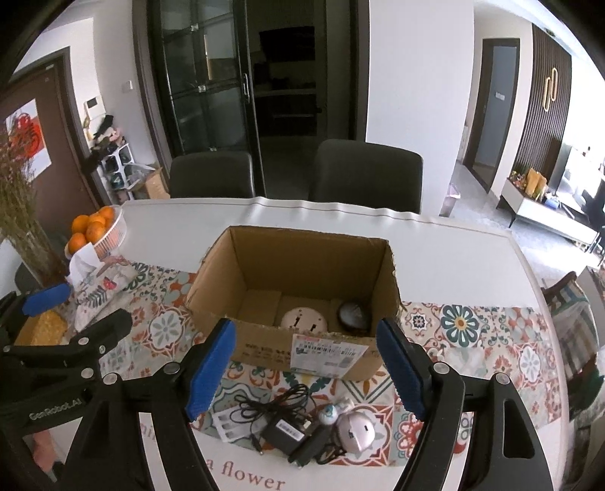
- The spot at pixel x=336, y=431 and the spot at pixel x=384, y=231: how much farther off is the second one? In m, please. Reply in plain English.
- The range offset of the spot at pixel x=384, y=231 beyond the spot at pixel x=336, y=431 is 0.301 metres.
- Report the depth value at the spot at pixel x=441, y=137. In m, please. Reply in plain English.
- The spot at pixel x=441, y=137 lies at roughly 1.081 metres from the camera.
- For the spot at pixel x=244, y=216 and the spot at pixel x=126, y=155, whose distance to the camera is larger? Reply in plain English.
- Of the spot at pixel x=244, y=216 and the spot at pixel x=126, y=155, the more distant from the viewpoint is the spot at pixel x=126, y=155.
